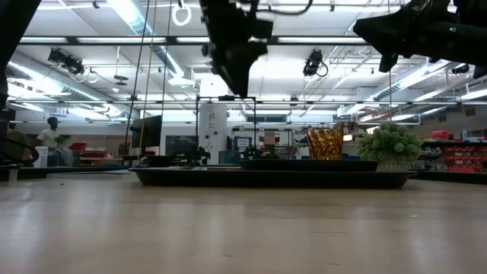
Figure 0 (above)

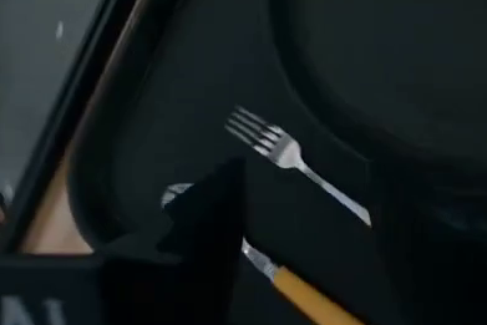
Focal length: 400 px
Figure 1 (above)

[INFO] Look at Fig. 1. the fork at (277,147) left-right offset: 1.1 centimetres to the left
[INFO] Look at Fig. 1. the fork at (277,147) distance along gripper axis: 14.6 centimetres
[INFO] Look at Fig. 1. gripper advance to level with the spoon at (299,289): 9.8 centimetres
